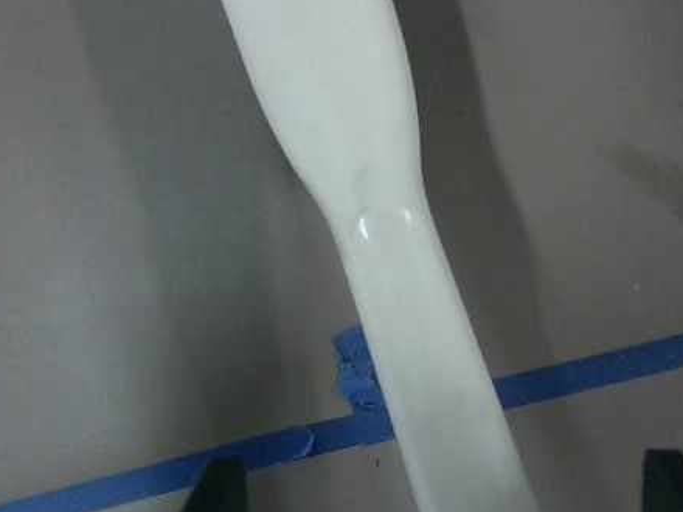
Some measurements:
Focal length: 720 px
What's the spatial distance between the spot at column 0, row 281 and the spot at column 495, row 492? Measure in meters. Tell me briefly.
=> Roughly 0.169m.
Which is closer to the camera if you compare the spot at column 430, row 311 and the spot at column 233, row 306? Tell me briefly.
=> Closer: the spot at column 430, row 311
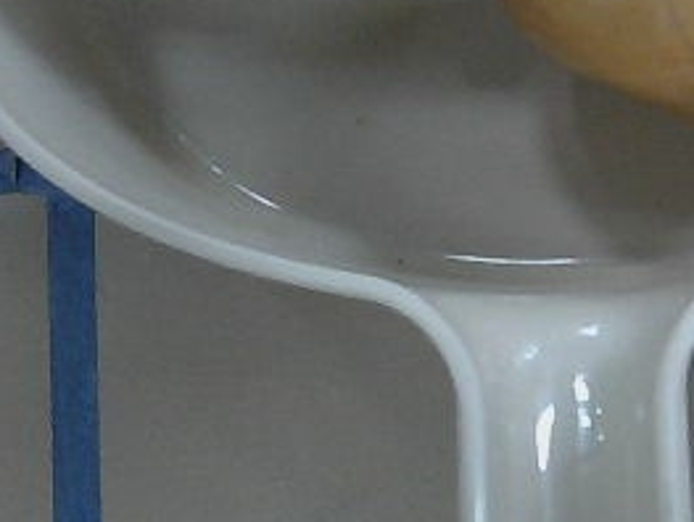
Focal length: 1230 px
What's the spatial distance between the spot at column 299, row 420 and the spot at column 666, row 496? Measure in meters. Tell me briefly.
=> Roughly 0.114m.
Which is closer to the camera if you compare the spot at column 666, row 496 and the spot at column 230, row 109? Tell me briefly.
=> Closer: the spot at column 666, row 496
